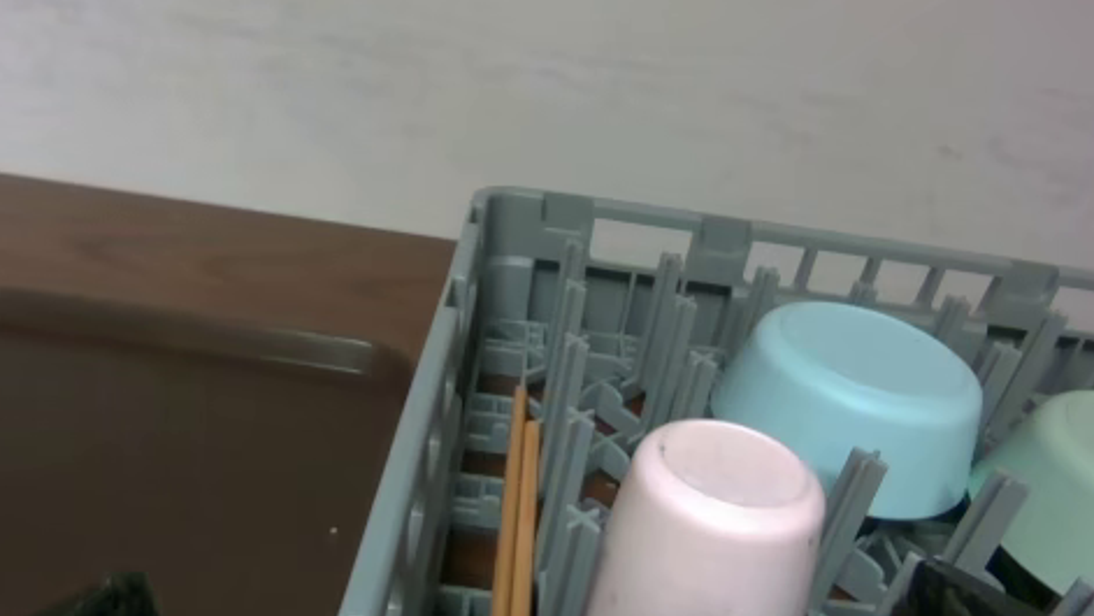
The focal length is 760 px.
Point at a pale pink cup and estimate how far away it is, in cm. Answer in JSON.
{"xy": [697, 600], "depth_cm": 21.0}
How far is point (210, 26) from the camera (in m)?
0.56
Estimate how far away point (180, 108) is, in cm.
59.1
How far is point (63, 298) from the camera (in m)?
0.45
